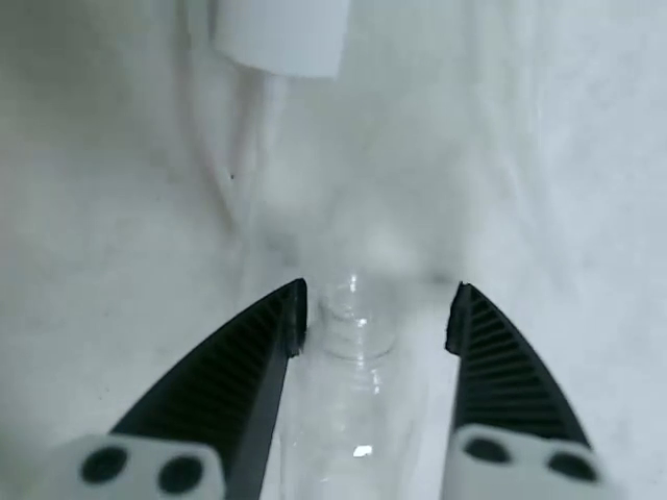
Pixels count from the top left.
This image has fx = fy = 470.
Question: From the viewpoint of this shot, is point (342, 276) under 80 millimeters away?
(A) No (B) Yes
Answer: (A)

Question: In this picture, how far from the camera is point (560, 361)?
(A) 94 millimeters (B) 149 millimeters (C) 238 millimeters (D) 380 millimeters
Answer: (B)

Question: Point (186, 86) and point (75, 310): which one is nearer to the camera?
(A) point (75, 310) (B) point (186, 86)
Answer: (B)

Question: Tell me if point (230, 340) is nearer to the camera than 70 millimeters.
(A) No (B) Yes
Answer: (A)

Question: How far away does point (477, 177) sit from the point where this was shot?
(A) 28 millimeters (B) 13 millimeters (C) 58 millimeters (D) 122 millimeters
Answer: (D)

Question: Please determine how far apart point (186, 86) and point (75, 310) are.
(A) 84 millimeters (B) 196 millimeters (C) 128 millimeters (D) 300 millimeters
Answer: (A)

